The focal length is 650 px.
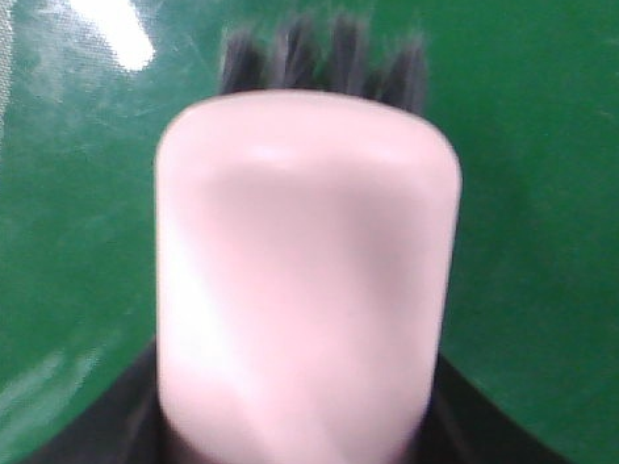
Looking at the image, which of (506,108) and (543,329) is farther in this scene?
(543,329)

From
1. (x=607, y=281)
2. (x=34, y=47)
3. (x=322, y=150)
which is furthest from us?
(x=607, y=281)

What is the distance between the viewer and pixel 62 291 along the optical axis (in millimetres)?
234

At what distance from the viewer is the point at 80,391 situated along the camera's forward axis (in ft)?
0.806

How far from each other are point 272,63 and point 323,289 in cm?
6.7

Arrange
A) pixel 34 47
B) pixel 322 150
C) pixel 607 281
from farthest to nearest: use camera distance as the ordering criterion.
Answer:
pixel 607 281 > pixel 34 47 > pixel 322 150

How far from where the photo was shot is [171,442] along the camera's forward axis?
98 mm

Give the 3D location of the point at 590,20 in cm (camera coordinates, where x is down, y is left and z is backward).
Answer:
(-6.7, -8.8, -20.9)

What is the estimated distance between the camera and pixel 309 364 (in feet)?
0.301

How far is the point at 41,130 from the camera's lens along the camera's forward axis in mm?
217

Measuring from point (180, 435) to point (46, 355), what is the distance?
0.166m

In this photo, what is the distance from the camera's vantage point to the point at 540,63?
0.212 metres

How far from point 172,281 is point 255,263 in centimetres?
1.3

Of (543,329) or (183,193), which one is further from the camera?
(543,329)

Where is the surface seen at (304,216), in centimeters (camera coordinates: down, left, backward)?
(-0.2, 0.1, -8.6)

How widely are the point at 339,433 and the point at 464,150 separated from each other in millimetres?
145

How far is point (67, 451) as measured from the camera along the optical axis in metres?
0.081

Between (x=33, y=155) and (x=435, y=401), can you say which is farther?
(x=33, y=155)

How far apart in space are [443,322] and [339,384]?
0.151 m

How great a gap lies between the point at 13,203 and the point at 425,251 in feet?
0.584

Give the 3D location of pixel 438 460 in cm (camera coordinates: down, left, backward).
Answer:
(3.4, -1.9, -9.9)

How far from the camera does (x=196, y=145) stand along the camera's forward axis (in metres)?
0.086

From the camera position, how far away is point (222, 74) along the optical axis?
0.591 feet
